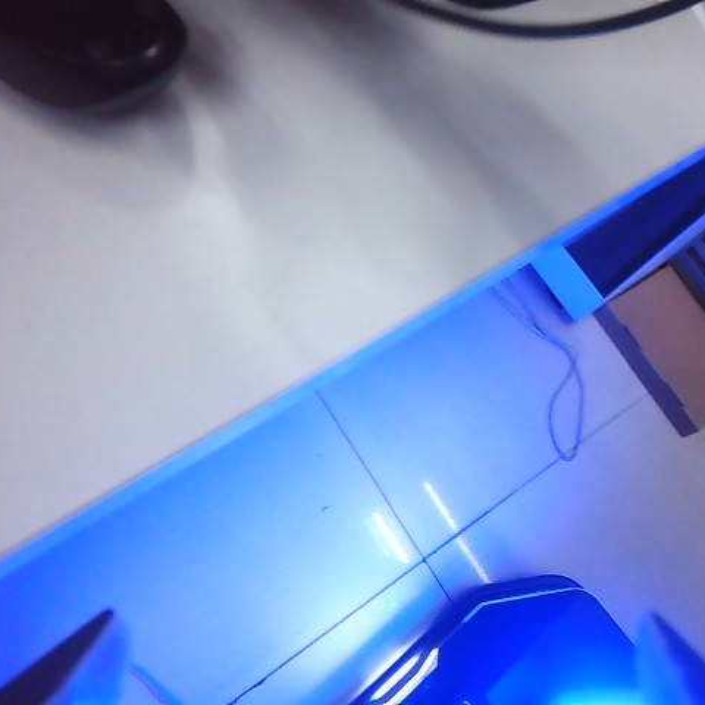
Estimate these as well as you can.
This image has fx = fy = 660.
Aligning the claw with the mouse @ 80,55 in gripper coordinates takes 5 in to the left and 2 in up.
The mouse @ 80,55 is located 9 in from the end effector's fingertips.
